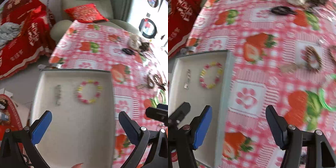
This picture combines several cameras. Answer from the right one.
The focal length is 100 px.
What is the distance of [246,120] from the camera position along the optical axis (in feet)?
0.685

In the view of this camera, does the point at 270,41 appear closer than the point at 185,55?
Yes

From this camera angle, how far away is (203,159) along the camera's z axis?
0.196 metres

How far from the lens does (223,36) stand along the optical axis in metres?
0.268

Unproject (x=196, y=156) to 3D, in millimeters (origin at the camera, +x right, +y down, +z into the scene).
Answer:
(-143, 206, 196)

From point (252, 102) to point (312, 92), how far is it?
0.133 meters

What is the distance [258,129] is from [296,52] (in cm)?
18.9

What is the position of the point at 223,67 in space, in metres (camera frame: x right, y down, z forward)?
(-0.070, -0.041, 0.238)

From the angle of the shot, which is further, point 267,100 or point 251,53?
point 251,53

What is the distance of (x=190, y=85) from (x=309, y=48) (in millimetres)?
333

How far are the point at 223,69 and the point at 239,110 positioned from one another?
10.6cm

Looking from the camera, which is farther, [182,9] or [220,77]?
[182,9]

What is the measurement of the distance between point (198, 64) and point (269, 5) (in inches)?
11.67

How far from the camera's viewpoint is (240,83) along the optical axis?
0.228 metres

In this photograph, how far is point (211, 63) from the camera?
24.9 centimetres

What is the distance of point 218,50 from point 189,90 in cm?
14.7

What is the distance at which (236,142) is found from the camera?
0.203 meters

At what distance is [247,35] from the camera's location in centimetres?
24.8

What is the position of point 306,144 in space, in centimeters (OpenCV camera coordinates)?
(5.1, 5.3, 6.9)

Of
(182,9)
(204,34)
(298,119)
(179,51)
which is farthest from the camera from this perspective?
(179,51)

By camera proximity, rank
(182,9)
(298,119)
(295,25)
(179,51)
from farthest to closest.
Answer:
(179,51), (182,9), (295,25), (298,119)

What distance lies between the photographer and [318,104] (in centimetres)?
17.8

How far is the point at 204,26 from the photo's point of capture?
1.011 ft
